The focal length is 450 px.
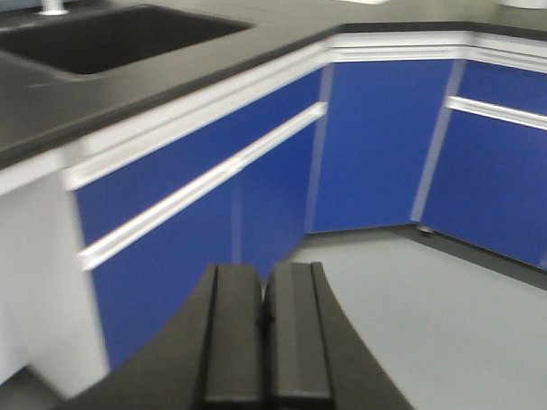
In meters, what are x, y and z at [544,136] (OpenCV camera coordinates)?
(0.729, -0.186, 1.221)

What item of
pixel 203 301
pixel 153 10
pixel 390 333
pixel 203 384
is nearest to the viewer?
pixel 203 384

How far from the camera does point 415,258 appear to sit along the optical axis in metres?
1.54

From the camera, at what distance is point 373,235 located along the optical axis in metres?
1.62

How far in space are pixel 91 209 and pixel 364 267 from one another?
1031mm

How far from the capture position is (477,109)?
127.8 cm

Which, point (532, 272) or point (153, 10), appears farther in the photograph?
point (532, 272)

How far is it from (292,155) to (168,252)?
1.572 feet

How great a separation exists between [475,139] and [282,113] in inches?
25.06

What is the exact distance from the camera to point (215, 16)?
108.9 cm

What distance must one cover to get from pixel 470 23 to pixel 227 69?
2.416ft

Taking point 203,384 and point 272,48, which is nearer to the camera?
point 203,384

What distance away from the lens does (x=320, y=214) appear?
4.741ft

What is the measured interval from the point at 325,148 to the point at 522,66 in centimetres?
54.8

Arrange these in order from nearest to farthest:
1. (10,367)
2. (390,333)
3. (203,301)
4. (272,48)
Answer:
(203,301) → (272,48) → (10,367) → (390,333)

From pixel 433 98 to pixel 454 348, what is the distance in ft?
2.26

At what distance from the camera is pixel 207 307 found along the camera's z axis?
0.10 meters

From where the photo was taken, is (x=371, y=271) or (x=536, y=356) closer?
(x=536, y=356)

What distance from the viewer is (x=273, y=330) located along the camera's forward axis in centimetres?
9.2

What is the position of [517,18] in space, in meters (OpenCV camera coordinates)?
(0.654, -0.501, 1.198)

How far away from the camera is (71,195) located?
0.59 metres

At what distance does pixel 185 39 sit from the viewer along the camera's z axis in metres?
1.16

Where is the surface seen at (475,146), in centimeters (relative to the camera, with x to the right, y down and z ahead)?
(59.4, -17.4, 132.8)
